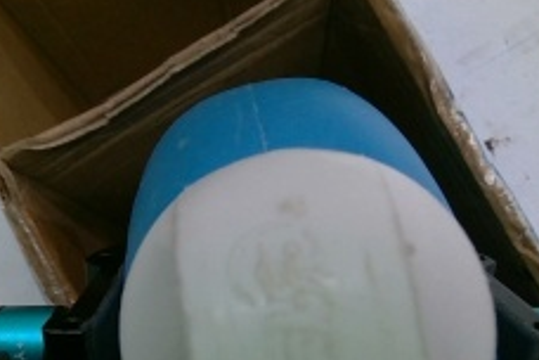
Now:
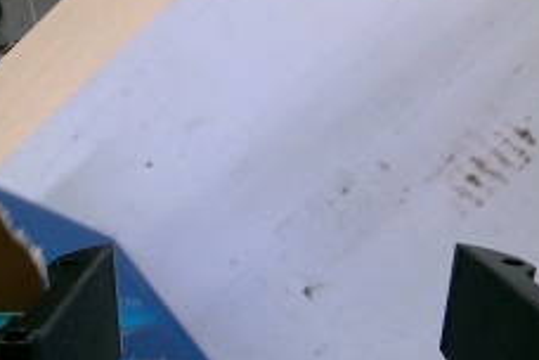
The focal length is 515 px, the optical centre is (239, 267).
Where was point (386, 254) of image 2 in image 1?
out of view
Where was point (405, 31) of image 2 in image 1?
out of view
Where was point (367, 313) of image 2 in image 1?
out of view
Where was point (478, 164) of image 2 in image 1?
out of view
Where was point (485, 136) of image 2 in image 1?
out of view
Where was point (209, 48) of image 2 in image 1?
out of view
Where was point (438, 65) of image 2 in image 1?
out of view
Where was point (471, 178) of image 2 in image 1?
out of view
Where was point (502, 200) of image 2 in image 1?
out of view
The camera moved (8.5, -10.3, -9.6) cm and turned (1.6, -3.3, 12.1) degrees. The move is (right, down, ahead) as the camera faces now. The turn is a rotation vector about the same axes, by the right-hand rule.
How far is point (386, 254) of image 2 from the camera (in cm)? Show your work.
Match in image 1: out of view, so can't triangulate
Depth ≈ 35.6 cm
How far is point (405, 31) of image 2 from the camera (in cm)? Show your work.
Match in image 1: out of view, so can't triangulate
Depth ≈ 37.0 cm
